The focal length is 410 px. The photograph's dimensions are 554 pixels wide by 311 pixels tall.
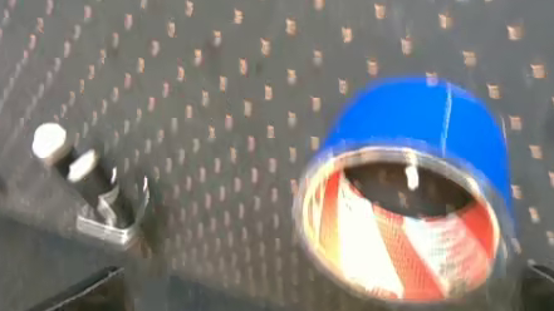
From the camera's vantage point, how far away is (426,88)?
165 mm

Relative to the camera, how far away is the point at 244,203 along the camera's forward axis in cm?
27.6

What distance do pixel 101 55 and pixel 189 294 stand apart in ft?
0.739

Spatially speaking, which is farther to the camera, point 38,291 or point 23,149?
point 38,291

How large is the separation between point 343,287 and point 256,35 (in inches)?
7.53

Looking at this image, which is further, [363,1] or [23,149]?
[23,149]

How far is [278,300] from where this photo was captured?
34.4 cm

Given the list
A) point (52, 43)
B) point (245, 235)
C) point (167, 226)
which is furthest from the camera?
point (167, 226)

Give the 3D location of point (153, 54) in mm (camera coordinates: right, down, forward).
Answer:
(-64, -53, 222)

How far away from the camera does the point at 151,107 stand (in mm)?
250

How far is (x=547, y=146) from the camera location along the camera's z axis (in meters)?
0.161

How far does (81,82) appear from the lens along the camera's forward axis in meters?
0.261

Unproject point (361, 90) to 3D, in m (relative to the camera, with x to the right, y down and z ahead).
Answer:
(0.039, -0.030, 0.184)

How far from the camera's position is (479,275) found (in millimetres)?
157

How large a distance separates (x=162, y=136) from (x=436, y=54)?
0.173m

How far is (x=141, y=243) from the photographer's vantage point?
37.9cm

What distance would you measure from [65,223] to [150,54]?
25.6cm

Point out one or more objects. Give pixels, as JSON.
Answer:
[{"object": "blue tape roll", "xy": [427, 123]}]
